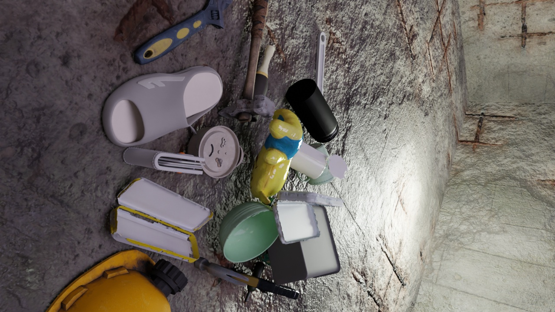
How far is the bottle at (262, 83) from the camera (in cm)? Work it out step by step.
Edge pixels: (268, 45), (262, 116)
Real size across the line of sight ≈ 16.5 cm
Apparent size = √((268 - 262)² + (116 - 45)²) = 71 px
Focal length ≈ 400 px
Distance = focal length · real size / apparent size = 400 · 16.5 / 71 = 93.0 cm
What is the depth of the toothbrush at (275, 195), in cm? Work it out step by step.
Edge pixels: (289, 173), (268, 205)
Real size across the line of sight ≈ 9.9 cm
Apparent size = √((289 - 268)² + (205 - 173)²) = 38 px
Distance = focal length · real size / apparent size = 400 · 9.9 / 38 = 104.2 cm
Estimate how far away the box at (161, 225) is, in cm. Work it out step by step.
Edge pixels: (117, 195), (205, 224)
Real size across the line of sight ≈ 16.9 cm
Apparent size = √((205 - 117)² + (224 - 195)²) = 93 px
Distance = focal length · real size / apparent size = 400 · 16.9 / 93 = 72.7 cm
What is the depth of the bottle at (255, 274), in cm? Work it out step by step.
Edge pixels: (258, 261), (246, 302)
Real size across the line of sight ≈ 10.7 cm
Apparent size = √((258 - 246)² + (302 - 261)²) = 43 px
Distance = focal length · real size / apparent size = 400 · 10.7 / 43 = 99.5 cm
